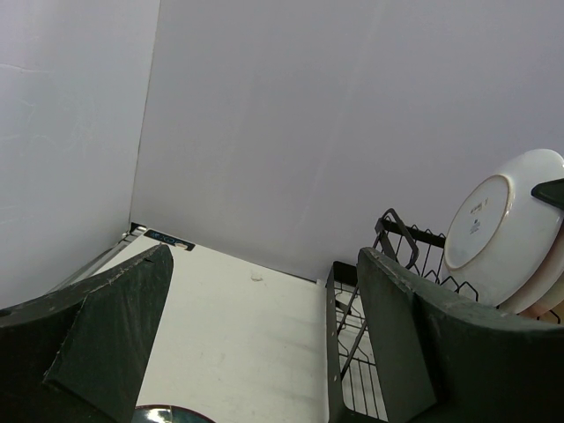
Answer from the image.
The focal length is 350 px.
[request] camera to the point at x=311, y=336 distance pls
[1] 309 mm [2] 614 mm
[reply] [2] 614 mm
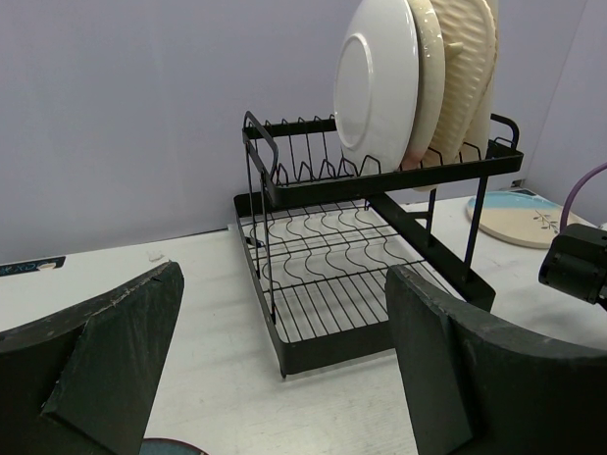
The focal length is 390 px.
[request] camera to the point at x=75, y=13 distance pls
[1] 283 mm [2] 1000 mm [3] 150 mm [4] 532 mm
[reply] [4] 532 mm
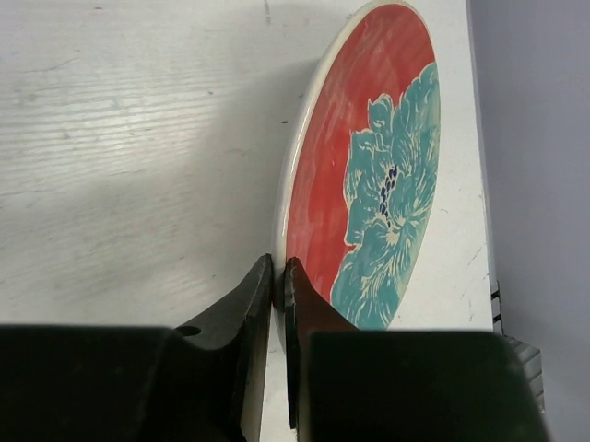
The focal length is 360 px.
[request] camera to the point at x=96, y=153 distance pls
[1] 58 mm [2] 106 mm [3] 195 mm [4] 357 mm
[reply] [3] 195 mm
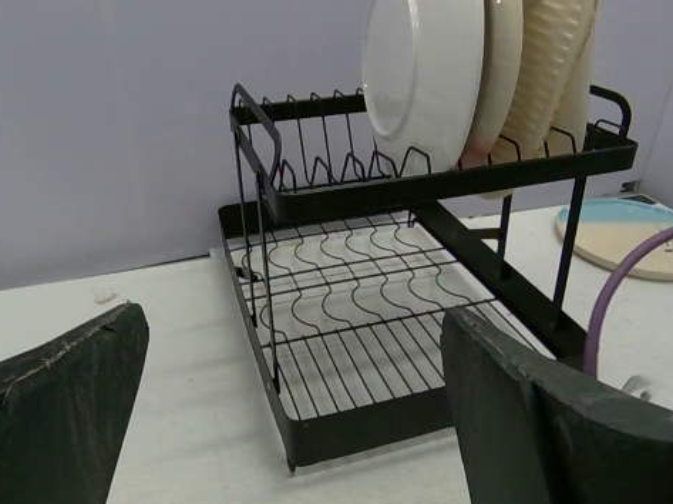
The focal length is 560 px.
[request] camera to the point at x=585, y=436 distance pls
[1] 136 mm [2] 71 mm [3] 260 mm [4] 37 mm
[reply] [2] 71 mm
